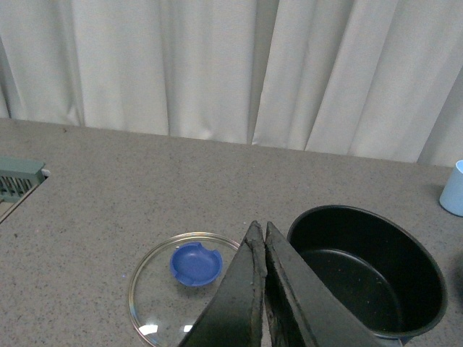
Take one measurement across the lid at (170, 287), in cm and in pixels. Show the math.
Real size ~ 15.7 cm
Endpoints: (139, 333), (207, 233)
Size in the image = sqrt((207 - 139)**2 + (333 - 233)**2) = 121 px
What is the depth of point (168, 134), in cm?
67.8
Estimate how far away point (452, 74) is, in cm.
55.2
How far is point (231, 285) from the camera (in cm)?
6.9
